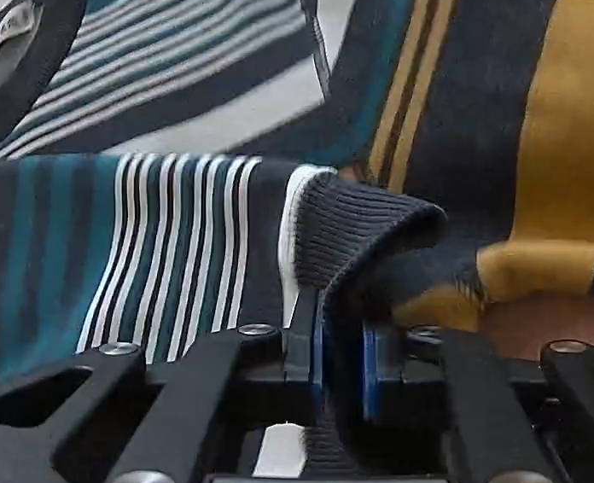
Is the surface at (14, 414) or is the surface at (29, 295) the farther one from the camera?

The surface at (29, 295)

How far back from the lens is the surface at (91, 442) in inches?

2.9 in

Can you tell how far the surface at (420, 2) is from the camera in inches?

6.6 in

